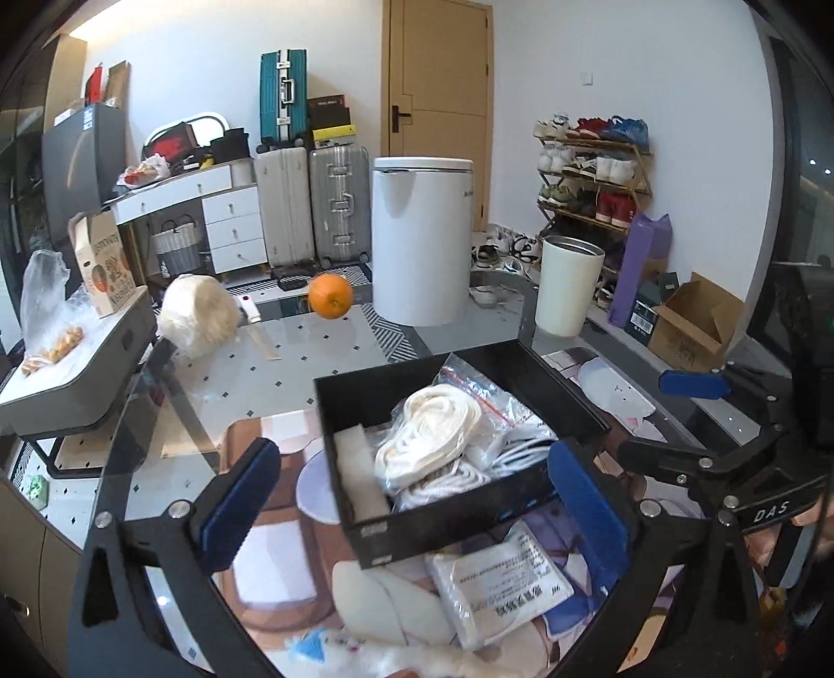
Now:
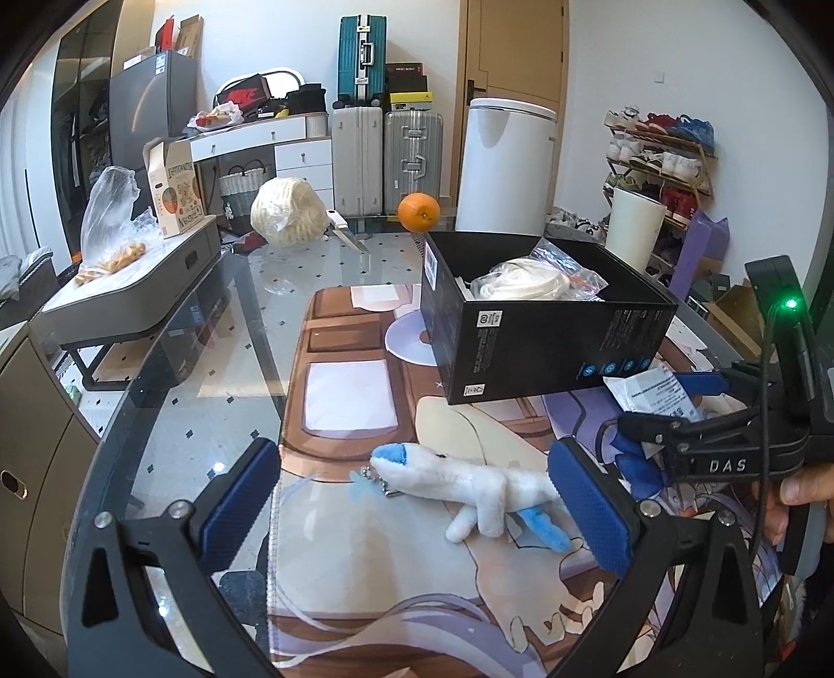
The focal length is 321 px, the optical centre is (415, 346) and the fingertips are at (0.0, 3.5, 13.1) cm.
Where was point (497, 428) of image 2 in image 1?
[412, 590]
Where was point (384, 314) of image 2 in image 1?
[294, 457]
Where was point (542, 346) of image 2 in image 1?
[442, 525]
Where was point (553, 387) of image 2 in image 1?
[467, 535]
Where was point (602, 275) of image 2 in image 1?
[518, 397]
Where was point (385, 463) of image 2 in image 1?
[307, 660]
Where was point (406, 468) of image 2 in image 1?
[325, 664]
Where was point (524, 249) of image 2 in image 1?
[428, 375]
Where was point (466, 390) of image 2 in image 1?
[374, 561]
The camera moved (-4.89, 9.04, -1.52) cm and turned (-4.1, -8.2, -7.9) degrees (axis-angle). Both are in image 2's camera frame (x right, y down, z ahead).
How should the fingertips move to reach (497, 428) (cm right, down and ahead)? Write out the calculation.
In image 1: (412, 590)
Lens distortion: too large to triangulate
Depth ≈ 18.4 cm
Right of the camera ≈ 4.9 cm
Down from the camera ≈ 4.9 cm
From the fingertips = (right, down, depth) − fingertips = (4.9, 4.9, 18.4) − (0.0, 3.5, 13.1) = (4.9, 1.4, 5.3) cm
Between the fingers? no
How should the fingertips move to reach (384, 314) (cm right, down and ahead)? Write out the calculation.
In image 1: (294, 457)
Lens distortion: too large to triangulate
Depth ≈ 27.7 cm
Right of the camera = (x − centre x) × depth ÷ focal length = (384 − 415) × 27.7 ÷ 321 = -2.7 cm
Down from the camera = (y − centre y) × depth ÷ focal length = (314 − 346) × 27.7 ÷ 321 = -2.8 cm
From the fingertips = (right, down, depth) − fingertips = (-2.7, -2.8, 27.7) − (0.0, 3.5, 13.1) = (-2.7, -6.3, 14.6) cm
Between the fingers? no
